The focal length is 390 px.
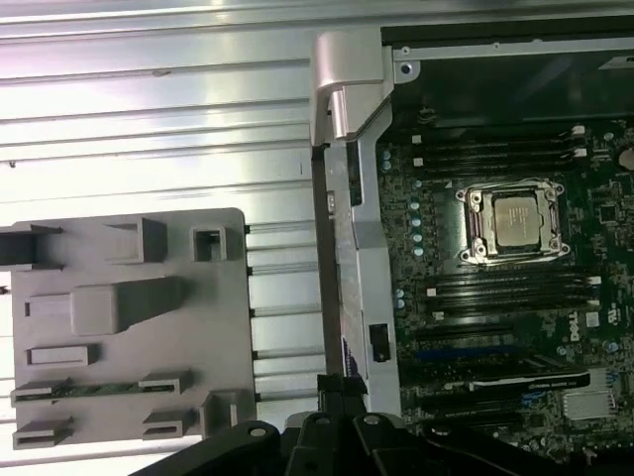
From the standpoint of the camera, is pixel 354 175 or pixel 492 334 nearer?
pixel 354 175

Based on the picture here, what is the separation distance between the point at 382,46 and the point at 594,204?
0.916ft

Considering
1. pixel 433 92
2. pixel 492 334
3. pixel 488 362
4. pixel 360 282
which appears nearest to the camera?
pixel 360 282

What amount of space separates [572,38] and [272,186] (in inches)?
9.85

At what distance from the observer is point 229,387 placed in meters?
0.361

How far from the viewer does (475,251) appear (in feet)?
1.166

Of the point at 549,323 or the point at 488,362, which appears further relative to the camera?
the point at 549,323

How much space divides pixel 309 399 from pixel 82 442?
212 mm

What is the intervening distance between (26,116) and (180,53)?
6.32 inches

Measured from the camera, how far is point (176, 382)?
1.104 feet

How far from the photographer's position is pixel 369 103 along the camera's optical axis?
0.211 m

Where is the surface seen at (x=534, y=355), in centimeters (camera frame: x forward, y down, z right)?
(32.9, 9.4, 18.5)

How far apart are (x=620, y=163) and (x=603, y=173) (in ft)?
0.051

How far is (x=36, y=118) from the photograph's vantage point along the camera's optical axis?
14.73 inches

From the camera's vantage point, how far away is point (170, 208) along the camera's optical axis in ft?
1.222

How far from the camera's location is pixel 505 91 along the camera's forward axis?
11.26 inches

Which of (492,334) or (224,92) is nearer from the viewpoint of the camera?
(492,334)

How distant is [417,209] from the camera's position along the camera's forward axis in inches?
14.09

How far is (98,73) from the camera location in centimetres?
37.6

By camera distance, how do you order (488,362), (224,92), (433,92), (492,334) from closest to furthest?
(433,92) → (488,362) → (492,334) → (224,92)

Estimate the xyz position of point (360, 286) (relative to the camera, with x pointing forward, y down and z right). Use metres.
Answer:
(0.206, 0.022, 0.023)

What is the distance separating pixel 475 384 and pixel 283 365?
169 mm

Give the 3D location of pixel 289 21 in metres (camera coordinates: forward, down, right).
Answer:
(0.381, -0.217, -0.025)
